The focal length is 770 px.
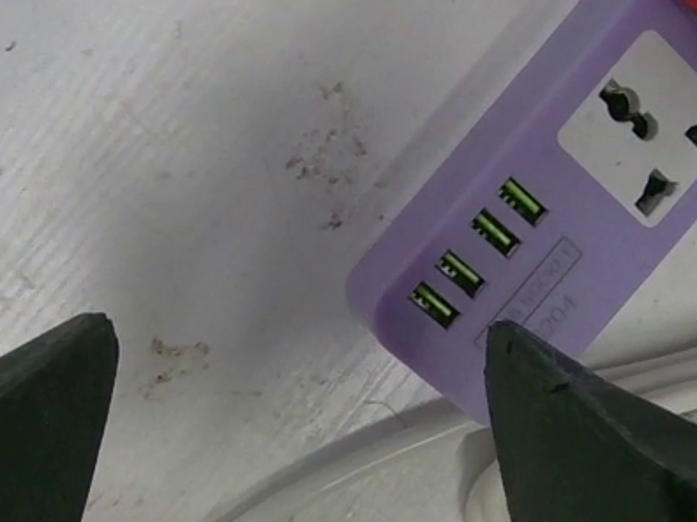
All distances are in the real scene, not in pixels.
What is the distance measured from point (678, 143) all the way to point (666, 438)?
0.110 metres

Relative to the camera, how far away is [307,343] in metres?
0.205

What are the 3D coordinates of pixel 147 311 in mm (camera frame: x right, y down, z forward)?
(-52, 13, 197)

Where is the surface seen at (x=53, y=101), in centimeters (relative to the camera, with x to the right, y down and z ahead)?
(-7.3, -3.9, 18.4)

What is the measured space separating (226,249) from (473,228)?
6.4 cm

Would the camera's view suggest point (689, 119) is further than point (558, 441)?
Yes

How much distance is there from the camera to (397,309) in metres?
0.176

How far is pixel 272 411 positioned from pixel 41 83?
103mm

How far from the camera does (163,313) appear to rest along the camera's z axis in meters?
0.198

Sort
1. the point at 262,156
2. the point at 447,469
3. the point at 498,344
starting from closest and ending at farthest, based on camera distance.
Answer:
1. the point at 498,344
2. the point at 262,156
3. the point at 447,469

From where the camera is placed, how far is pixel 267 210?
197mm

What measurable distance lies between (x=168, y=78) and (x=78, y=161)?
3.1 cm

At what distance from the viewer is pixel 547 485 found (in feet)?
0.356

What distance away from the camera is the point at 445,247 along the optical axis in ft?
0.573

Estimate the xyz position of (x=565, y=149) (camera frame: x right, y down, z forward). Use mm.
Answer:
(49, -26, 175)

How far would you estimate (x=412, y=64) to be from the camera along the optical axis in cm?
19.6

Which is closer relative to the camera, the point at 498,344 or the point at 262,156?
the point at 498,344

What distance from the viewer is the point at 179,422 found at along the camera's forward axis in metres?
0.204

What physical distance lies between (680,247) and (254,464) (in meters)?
0.133

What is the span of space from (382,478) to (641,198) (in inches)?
4.04

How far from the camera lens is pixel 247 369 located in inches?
8.04

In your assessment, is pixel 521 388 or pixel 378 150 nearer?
pixel 521 388

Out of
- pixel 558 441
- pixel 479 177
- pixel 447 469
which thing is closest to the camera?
pixel 558 441
